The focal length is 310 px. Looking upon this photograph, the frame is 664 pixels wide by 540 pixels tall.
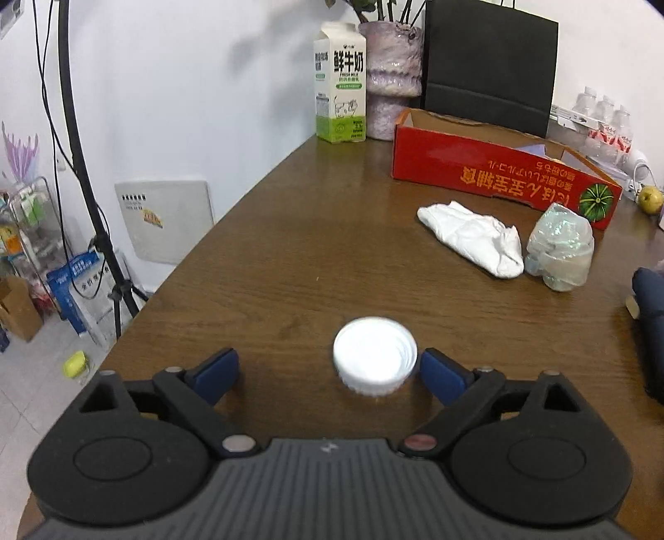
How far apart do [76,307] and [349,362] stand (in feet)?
4.129

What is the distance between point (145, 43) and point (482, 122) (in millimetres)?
892

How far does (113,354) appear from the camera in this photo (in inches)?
6.17

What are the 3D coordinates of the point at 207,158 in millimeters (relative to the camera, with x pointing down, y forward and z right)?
(-333, 776, -345)

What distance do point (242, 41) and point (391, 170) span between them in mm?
536

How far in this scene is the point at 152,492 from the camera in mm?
39

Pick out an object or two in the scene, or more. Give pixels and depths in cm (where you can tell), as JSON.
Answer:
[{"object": "white cap", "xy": [374, 355], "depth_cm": 14.3}, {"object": "red cardboard box", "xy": [498, 175], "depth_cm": 32.3}, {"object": "crumpled clear wrap", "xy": [558, 247]}, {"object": "brown wooden table", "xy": [291, 233], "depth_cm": 26.7}, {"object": "white cloth", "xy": [471, 237], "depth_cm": 24.2}]

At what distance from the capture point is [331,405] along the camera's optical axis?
0.141 m

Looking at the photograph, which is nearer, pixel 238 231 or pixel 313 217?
pixel 238 231

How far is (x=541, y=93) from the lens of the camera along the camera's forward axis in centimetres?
40.5

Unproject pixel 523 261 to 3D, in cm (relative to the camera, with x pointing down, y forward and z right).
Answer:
(-1.4, 24.0, 17.3)

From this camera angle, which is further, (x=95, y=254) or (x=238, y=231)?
(x=95, y=254)

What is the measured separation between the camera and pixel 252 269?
0.226m

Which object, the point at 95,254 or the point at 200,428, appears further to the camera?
the point at 95,254

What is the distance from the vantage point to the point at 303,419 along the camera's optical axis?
0.443 ft

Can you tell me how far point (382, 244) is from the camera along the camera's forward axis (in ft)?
0.829

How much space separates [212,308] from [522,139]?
581 millimetres

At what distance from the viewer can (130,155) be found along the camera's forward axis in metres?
0.801
